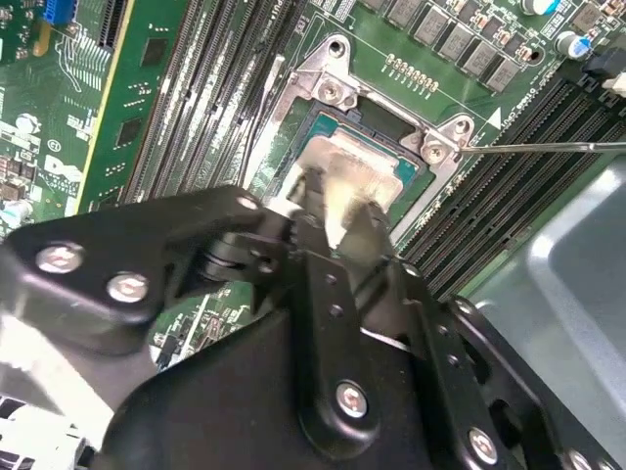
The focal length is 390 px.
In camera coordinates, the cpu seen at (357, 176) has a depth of 15.1 centimetres.
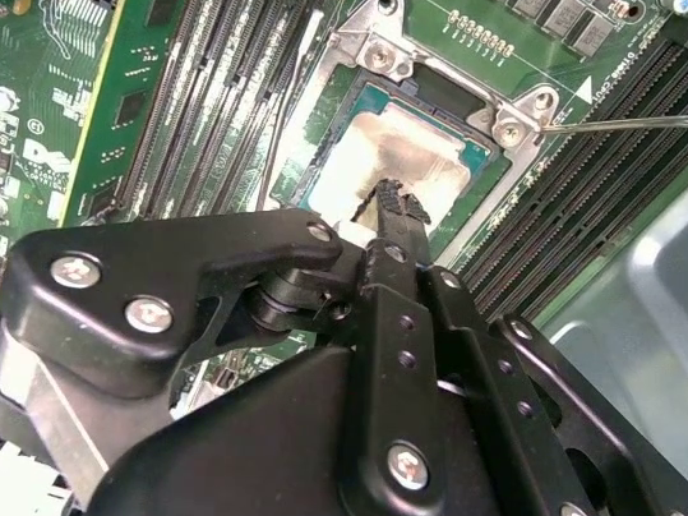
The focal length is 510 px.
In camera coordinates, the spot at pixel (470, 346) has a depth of 9.8 centimetres.
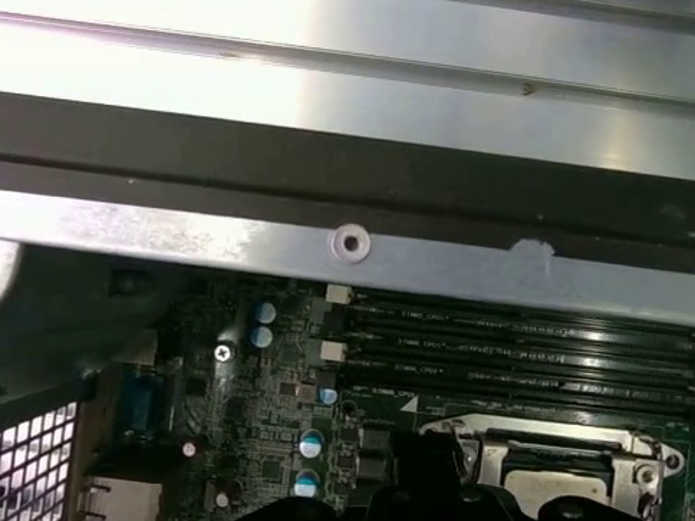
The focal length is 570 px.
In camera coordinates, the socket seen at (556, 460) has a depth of 21.0 centimetres.
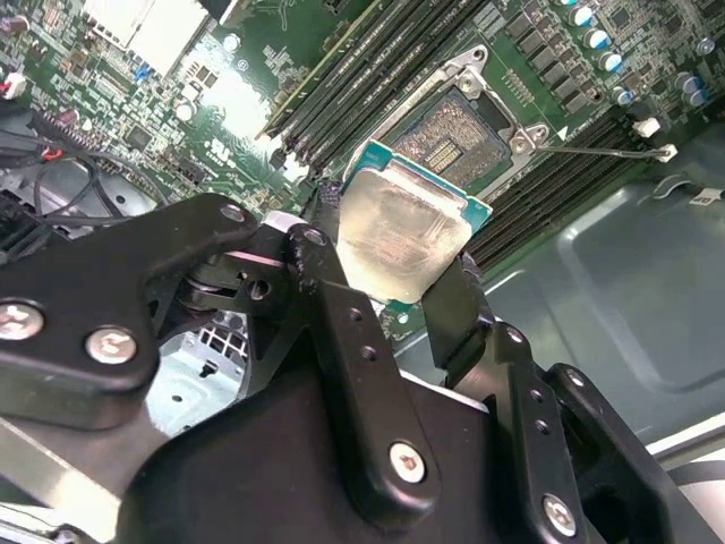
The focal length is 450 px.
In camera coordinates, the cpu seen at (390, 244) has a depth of 14.6 centimetres.
